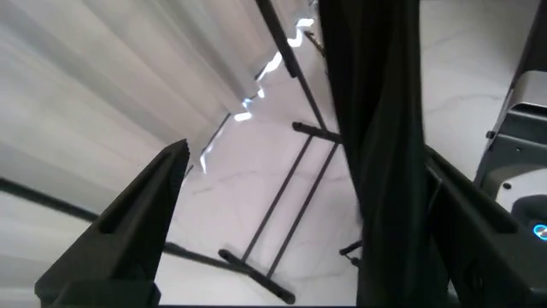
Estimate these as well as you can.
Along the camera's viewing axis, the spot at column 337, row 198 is 1.19 m out.
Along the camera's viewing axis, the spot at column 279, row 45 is 0.87 m out.
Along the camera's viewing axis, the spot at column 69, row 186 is 1.16 m out.
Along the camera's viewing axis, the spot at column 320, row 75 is 1.57 m out.
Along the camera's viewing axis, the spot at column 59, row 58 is 0.99 m out.
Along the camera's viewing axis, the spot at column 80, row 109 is 1.10 m out.
